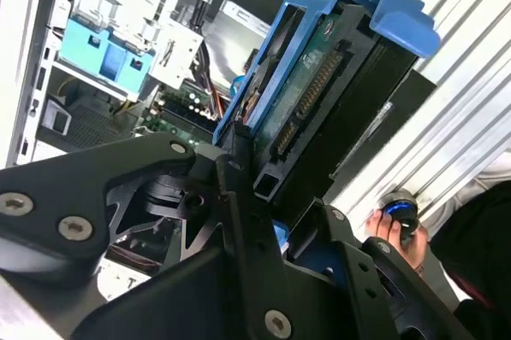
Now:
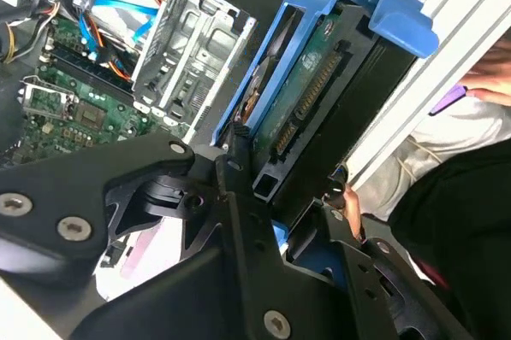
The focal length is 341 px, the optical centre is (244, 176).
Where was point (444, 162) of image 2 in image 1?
[490, 189]
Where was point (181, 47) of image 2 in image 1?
hidden
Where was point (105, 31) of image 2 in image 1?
[219, 90]
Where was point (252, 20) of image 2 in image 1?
[389, 104]
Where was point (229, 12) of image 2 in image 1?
hidden
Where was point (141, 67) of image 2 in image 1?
hidden
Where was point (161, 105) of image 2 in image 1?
hidden
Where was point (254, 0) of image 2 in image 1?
[396, 90]
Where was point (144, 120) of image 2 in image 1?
hidden
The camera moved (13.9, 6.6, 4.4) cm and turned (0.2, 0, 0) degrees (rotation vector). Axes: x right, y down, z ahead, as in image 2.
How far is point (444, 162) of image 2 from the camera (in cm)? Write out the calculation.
In image 1: (490, 189)
Lens distortion: small
Without the rotation = (490, 189) rotated by (-0.2, 0, 0) degrees = (490, 190)
Shift in x = 490 - 444 = 46 px
Pixels from centre = 490 - 244 = 246 px
Depth = (focal length × move right - pixels from centre × move ahead) / shift = (341 × 13.9 - 246 × 4.4) / 46 = (4739.9 - 1082.4) / 46 = 3657.5 / 46 = 79.5 cm
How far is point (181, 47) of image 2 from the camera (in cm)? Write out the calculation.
In image 1: hidden, so can't triangulate
Depth ≈ 46.8 cm
